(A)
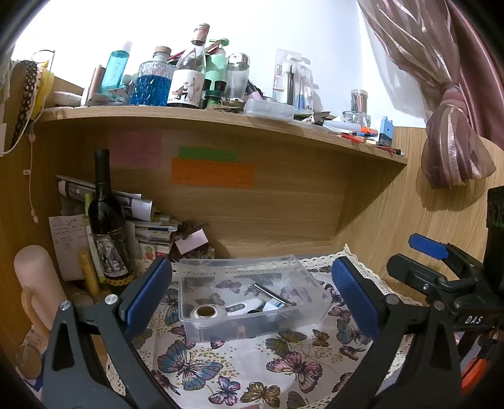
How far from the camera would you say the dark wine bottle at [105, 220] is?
9.7 inches
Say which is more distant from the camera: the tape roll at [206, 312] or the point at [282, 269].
the point at [282, 269]
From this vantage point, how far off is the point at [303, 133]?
10.4 inches
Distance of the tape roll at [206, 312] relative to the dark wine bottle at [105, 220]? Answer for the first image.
8.8 inches
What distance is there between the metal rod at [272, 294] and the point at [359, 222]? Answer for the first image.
13.3 inches
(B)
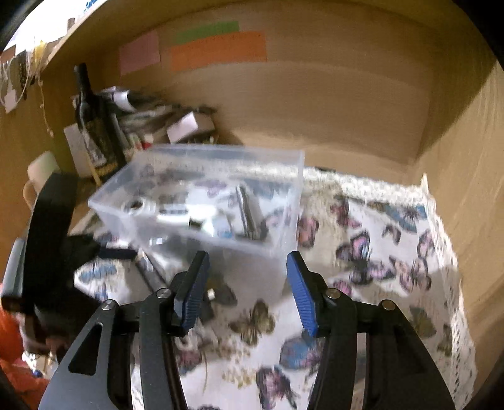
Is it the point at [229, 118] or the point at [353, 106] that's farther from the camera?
the point at [229, 118]
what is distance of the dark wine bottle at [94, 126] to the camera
9.9 inches
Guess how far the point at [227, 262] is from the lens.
6.8 inches
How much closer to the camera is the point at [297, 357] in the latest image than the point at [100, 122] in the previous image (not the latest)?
3.8 inches
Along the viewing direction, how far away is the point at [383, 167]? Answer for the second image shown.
12.5 inches
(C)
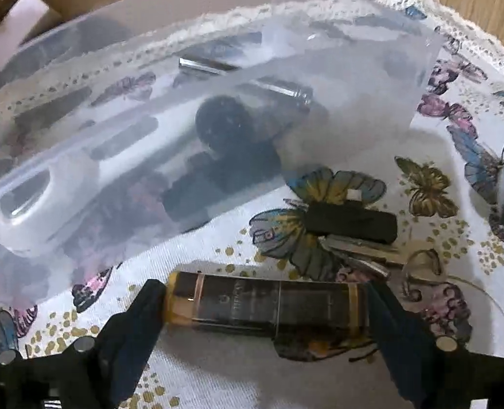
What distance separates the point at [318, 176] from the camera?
6.1 inches
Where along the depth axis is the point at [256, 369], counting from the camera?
4.1 inches
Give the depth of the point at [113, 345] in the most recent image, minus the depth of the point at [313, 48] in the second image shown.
-6.2 inches
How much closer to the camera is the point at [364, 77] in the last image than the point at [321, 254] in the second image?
3.8 inches
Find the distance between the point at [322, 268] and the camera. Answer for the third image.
5.0 inches
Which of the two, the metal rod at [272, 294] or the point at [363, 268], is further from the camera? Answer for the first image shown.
the point at [363, 268]
